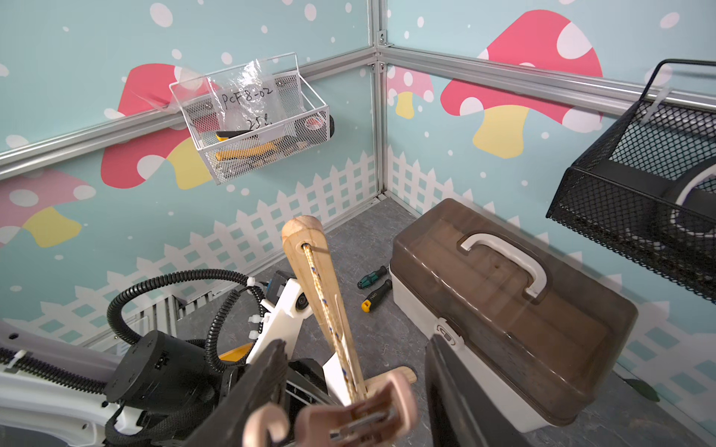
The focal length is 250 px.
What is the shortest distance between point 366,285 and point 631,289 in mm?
491

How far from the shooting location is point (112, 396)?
0.21m

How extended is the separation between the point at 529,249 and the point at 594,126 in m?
0.20

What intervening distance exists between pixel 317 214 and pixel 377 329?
41.5 centimetres

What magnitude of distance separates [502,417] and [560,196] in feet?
1.04

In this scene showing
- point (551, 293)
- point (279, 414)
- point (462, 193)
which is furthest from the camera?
point (462, 193)

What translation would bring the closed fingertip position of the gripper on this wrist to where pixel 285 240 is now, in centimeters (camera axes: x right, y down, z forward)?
(-4.3, -3.7, 6.6)

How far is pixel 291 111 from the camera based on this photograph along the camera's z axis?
54.2 cm

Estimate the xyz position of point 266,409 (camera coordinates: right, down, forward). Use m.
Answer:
(-0.024, 0.051, 0.071)

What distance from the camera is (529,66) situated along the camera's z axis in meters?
0.42

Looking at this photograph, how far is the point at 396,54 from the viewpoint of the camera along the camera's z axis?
611 mm

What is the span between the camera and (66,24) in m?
0.37

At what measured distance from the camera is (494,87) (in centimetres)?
48.2

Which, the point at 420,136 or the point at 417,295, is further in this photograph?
the point at 420,136

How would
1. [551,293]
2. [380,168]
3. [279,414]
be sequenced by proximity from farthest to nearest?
[380,168]
[551,293]
[279,414]

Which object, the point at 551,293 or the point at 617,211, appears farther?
the point at 551,293

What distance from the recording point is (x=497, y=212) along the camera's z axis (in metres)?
0.59

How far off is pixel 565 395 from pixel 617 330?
109 mm

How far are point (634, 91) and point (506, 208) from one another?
0.28 metres

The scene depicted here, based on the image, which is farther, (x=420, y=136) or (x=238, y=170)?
(x=420, y=136)

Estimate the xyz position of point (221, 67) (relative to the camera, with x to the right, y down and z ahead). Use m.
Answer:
(-0.261, -0.278, 0.501)

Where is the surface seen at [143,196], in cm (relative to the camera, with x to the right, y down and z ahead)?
(-44.4, -4.1, 53.2)

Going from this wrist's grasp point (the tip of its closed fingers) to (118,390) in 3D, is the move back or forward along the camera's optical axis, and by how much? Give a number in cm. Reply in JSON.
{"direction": "forward", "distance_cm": 11.8}

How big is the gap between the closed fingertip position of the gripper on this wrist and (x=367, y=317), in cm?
52.5

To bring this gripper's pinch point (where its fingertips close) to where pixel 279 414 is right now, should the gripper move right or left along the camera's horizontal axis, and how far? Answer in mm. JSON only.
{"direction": "left", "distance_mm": 22}

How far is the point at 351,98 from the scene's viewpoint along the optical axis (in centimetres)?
70.2

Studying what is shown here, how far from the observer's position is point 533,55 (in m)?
0.41
